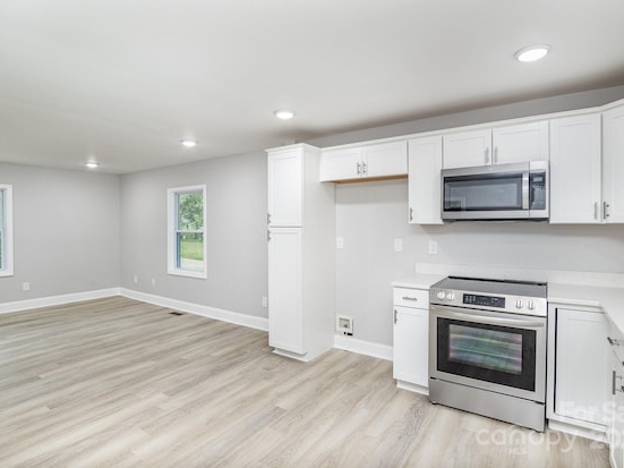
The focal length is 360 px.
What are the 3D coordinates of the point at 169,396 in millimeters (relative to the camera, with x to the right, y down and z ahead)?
(-1176, 1335, 2990)

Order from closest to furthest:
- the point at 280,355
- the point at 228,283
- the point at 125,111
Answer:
the point at 125,111, the point at 280,355, the point at 228,283

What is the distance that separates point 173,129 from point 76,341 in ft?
9.20

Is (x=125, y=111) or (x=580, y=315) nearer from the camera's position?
(x=580, y=315)

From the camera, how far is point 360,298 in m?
3.91

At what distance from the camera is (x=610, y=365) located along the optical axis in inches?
83.8

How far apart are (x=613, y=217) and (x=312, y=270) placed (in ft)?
8.09

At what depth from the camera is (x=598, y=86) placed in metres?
2.60

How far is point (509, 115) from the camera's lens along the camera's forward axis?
118 inches

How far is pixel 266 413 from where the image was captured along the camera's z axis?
8.91 feet

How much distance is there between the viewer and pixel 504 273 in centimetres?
303

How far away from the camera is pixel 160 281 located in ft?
20.6

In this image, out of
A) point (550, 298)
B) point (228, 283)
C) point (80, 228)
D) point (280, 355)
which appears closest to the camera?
point (550, 298)

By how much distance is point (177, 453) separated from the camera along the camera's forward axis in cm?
224

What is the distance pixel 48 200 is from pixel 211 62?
5471 millimetres

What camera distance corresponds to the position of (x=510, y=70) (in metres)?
2.34

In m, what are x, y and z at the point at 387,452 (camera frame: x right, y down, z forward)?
(0.47, 1.36, 2.24)

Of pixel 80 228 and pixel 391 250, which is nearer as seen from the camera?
pixel 391 250

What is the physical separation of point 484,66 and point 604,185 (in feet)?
3.77

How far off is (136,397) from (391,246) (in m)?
2.64

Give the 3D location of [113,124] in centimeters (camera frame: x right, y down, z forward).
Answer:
(-195, -108, 357)

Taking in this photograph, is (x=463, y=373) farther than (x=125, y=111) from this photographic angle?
No

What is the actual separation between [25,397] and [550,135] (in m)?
4.57
